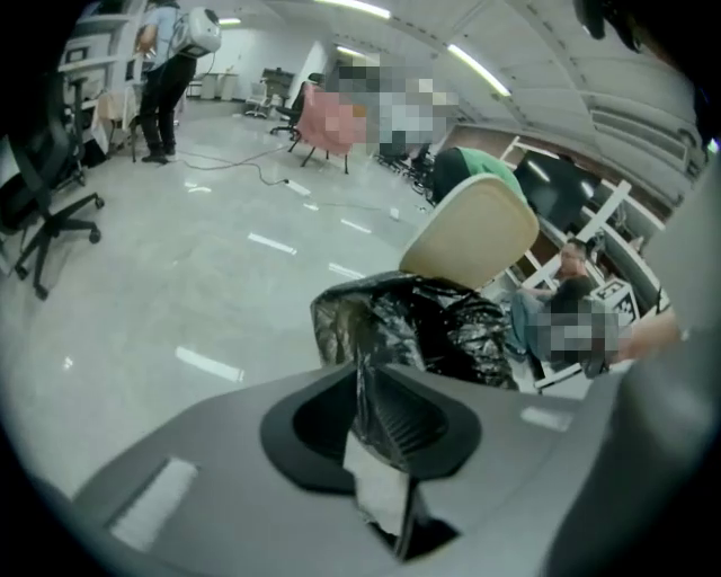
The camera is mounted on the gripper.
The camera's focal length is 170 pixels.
So how far away from us is the spot at (301, 303) in this picture, in centimetres? Just the number.
63.1
So how far away from us is the spot at (265, 349) in this picture, in centimetres? Just the number.
47.2
So how far away from us is the spot at (310, 277) in this picture, in centimetres? Just the number.
72.5
